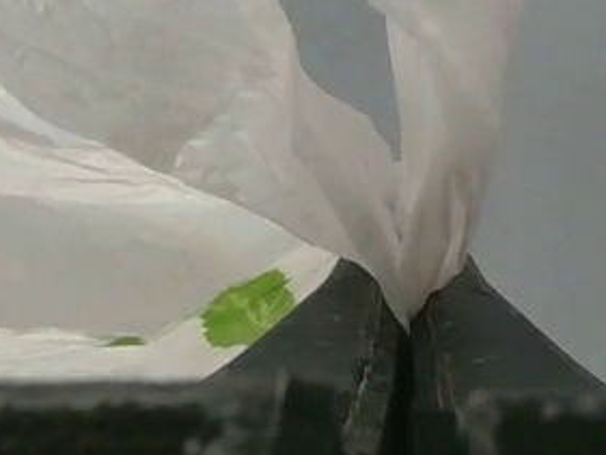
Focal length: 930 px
Compare pixel (542, 307) with pixel (294, 339): which one is closer to the camera? Answer in JSON. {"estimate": "pixel (294, 339)"}
Is pixel (572, 331) farther from the camera than pixel (78, 445), or is it the other way around? Answer in JSON. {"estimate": "pixel (572, 331)"}
how far is it pixel (50, 428) to pixel (572, 331)
Use cm. No need to be exact. Answer in JSON. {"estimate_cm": 46}
What's the camera's distance to pixel (430, 255) in cm? No need to be exact. Answer in JSON. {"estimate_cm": 11}
From where this photo was taken, how far away is pixel (456, 313) in cm? No need to be exact. Answer in JSON. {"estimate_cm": 10}
